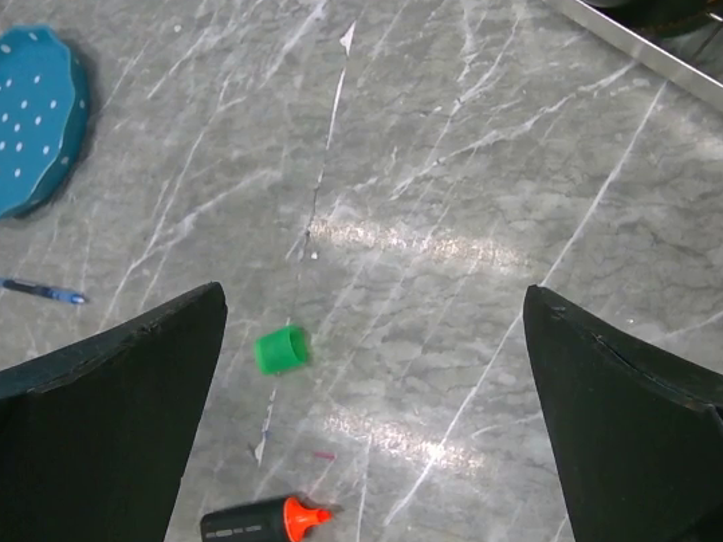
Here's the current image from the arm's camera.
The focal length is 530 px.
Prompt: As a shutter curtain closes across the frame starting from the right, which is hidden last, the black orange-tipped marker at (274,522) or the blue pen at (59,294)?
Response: the blue pen

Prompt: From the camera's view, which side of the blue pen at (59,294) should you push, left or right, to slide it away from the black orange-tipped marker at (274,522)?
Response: right

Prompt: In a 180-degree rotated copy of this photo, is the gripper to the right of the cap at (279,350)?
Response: no

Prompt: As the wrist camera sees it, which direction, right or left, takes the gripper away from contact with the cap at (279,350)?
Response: right

